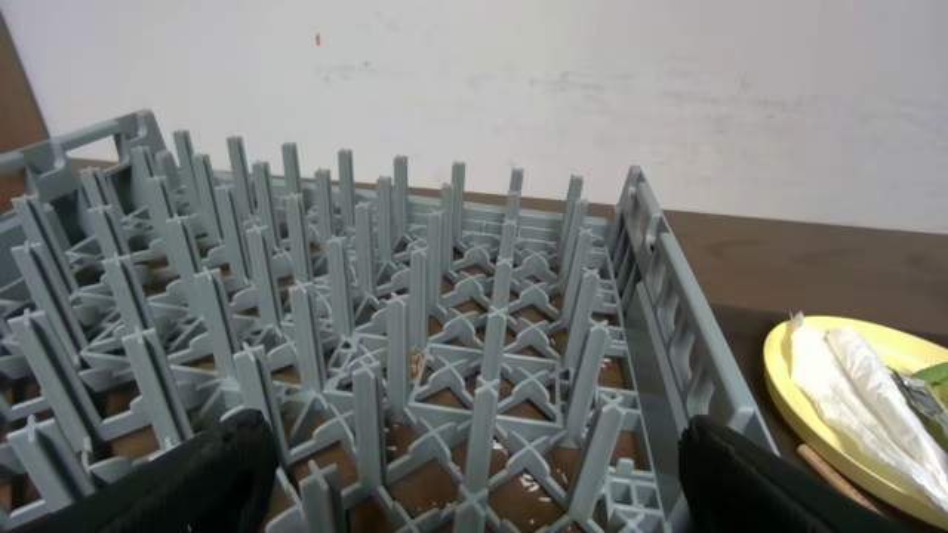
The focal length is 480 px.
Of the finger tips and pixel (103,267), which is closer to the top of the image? pixel (103,267)
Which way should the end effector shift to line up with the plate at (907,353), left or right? right
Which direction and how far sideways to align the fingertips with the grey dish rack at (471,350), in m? 0.003 meters left
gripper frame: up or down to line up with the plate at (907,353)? down
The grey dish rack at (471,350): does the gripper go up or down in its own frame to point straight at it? down
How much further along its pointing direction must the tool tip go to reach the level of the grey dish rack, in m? 0.208 meters
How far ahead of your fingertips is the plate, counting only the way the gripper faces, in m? 0.233 meters
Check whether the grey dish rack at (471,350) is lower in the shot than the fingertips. no
